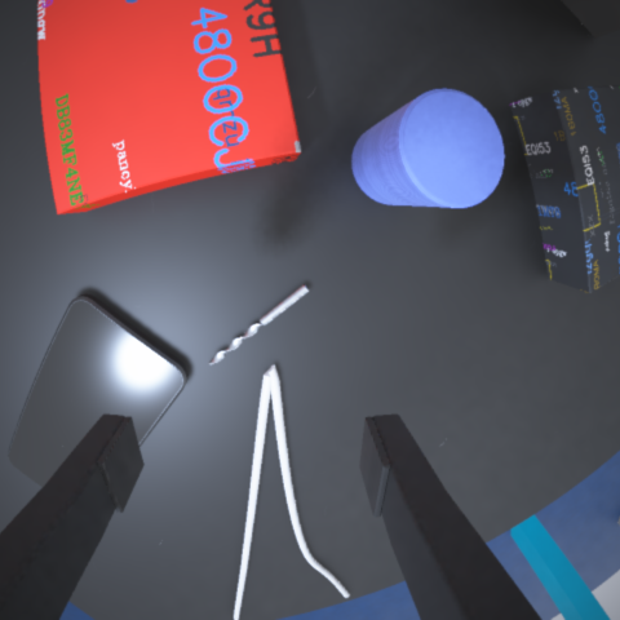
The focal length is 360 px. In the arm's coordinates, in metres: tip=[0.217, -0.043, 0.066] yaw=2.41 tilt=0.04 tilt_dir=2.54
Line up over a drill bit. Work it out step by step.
Drill bit: pixel (262, 322)
Spot straight below the gripper: (254, 330)
Offset right in the image ≈ 0.004 m
Offset up in the image ≈ 0.005 m
Image right, in the arm's axes = (cos(yaw), sin(yaw)) = (cos(2.41), sin(2.41)) = (-0.744, 0.668)
Image up, in the arm's axes = (-sin(yaw), cos(yaw)) = (-0.668, -0.744)
Move = offset right × image right + offset up × image up = 0.004 × (-0.744, 0.668) + 0.005 × (-0.668, -0.744) = (-0.006, -0.001) m
Target = tip + move = (0.217, -0.043) + (-0.006, -0.001) = (0.211, -0.044) m
Distance to move = √((-0.006)² + (-0.001)²) = 0.006 m
Lined up before moving (within 0.02 m)? 0.006 < 0.02, so yes
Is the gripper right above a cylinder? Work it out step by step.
Cylinder: pixel (432, 153)
Spot straight below the gripper: (254, 330)
Offset right in the image ≈ 0.058 m
Offset up in the image ≈ 0.079 m
Image right, in the arm's axes = (cos(yaw), sin(yaw)) = (cos(2.41), sin(2.41)) = (-0.744, 0.668)
Image up, in the arm's axes = (-sin(yaw), cos(yaw)) = (-0.668, -0.744)
Move = offset right × image right + offset up × image up = 0.058 × (-0.744, 0.668) + 0.079 × (-0.668, -0.744) = (-0.096, -0.020) m
Target = tip + move = (0.217, -0.043) + (-0.096, -0.020) = (0.121, -0.063) m
Distance to move = √((-0.096)² + (-0.020)²) = 0.098 m
Lined up (within 0.02 m)? 0.098 ≥ 0.02, so no
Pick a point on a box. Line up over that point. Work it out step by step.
Box: pixel (159, 94)
Spot straight below the gripper: (254, 330)
Offset right in the image ≈ -0.036 m
Offset up in the image ≈ 0.109 m
Image right, in the arm's axes = (cos(yaw), sin(yaw)) = (cos(2.41), sin(2.41)) = (-0.744, 0.668)
Image up, in the arm's axes = (-sin(yaw), cos(yaw)) = (-0.668, -0.744)
Move = offset right × image right + offset up × image up = -0.036 × (-0.744, 0.668) + 0.109 × (-0.668, -0.744) = (-0.046, -0.105) m
Target = tip + move = (0.217, -0.043) + (-0.046, -0.105) = (0.171, -0.148) m
Distance to move = √((-0.046)² + (-0.105)²) = 0.115 m
Lined up before moving (within 0.02 m)? 0.115 ≥ 0.02, so no
